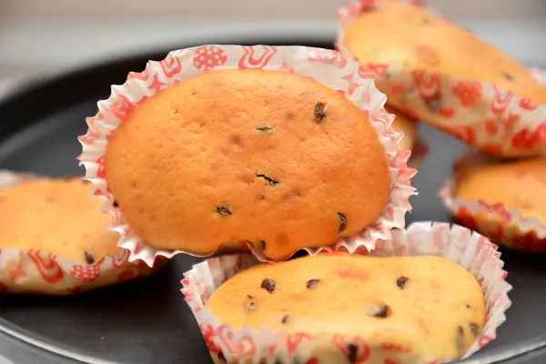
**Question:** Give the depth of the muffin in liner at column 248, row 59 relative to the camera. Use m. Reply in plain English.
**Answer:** Maybe 0.298 m.

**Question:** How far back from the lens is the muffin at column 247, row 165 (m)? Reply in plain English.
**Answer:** The depth is 0.289 m.

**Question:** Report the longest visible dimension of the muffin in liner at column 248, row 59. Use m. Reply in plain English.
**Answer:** It's about 0.083 m long.

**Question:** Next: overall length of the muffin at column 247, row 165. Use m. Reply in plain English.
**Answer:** Around 0.073 m long.

